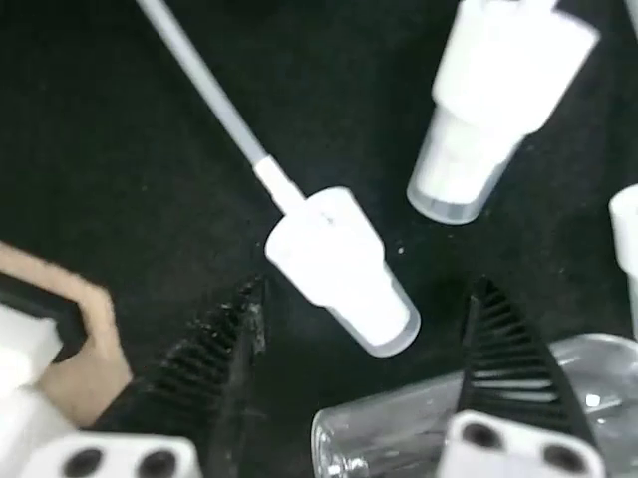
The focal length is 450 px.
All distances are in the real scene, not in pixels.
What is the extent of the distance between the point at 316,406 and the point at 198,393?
6.5cm

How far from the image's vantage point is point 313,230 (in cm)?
11.5

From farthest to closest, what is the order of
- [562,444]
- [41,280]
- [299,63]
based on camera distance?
[41,280], [299,63], [562,444]

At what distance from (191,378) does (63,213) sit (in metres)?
0.057

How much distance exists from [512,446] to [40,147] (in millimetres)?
118

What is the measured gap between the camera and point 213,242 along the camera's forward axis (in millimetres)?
121

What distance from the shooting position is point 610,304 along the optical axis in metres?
0.131

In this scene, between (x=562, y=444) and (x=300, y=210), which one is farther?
(x=300, y=210)

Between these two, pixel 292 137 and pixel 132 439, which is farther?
pixel 292 137

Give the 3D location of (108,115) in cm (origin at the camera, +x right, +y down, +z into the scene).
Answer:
(-4.8, -2.8, 10.6)

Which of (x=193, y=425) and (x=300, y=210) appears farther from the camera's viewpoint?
(x=300, y=210)

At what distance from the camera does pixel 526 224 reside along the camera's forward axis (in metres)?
0.120

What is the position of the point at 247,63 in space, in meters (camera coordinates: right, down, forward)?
(-0.015, -0.038, 0.102)

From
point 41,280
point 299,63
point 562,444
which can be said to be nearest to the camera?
point 562,444

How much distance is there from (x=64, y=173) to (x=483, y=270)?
11.3 centimetres

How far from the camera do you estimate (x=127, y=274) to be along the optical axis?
124mm

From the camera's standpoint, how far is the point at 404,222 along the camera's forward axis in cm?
11.9

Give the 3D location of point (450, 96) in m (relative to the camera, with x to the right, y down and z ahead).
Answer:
(0.028, -0.028, 0.093)

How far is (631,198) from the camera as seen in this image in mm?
113

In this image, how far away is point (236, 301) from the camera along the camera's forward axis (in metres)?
0.117

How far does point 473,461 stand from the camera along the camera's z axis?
0.233 ft

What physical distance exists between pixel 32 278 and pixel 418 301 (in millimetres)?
107

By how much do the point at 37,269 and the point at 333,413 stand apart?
9.6cm
